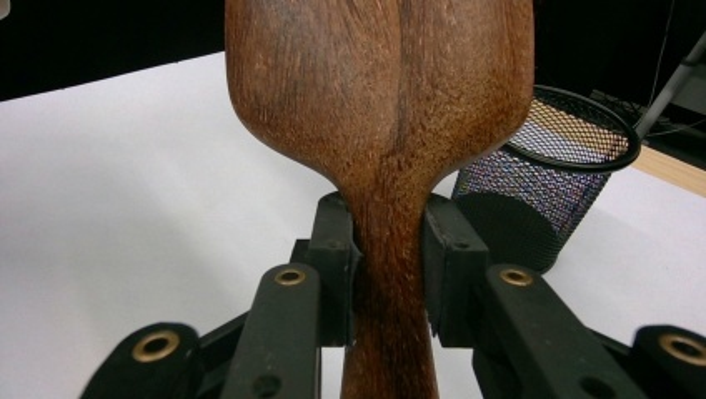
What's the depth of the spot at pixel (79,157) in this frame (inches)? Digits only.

12.4

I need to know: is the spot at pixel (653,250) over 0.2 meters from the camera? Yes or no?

Yes.

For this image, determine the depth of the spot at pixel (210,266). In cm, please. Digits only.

23.8

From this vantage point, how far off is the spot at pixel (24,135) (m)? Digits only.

0.333

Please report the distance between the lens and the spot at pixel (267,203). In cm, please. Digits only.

28.4

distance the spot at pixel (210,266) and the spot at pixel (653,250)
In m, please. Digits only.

0.315

